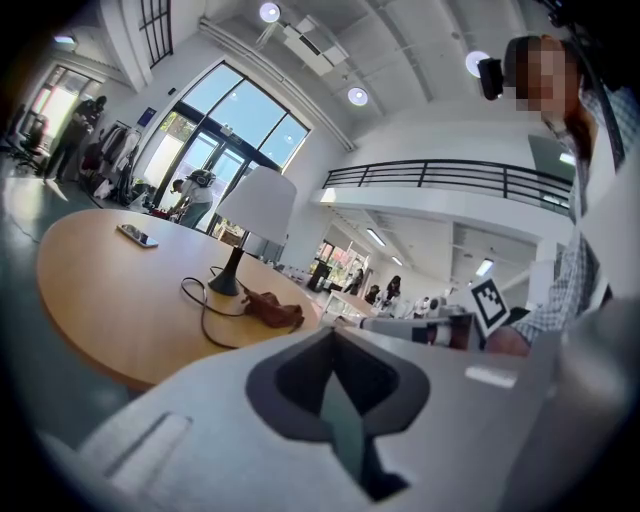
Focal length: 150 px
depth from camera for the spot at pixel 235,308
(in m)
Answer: 0.33 m
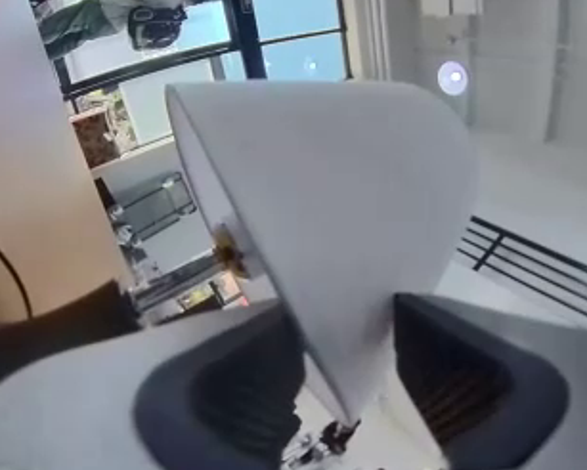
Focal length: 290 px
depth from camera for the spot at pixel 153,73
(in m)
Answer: 3.06 m
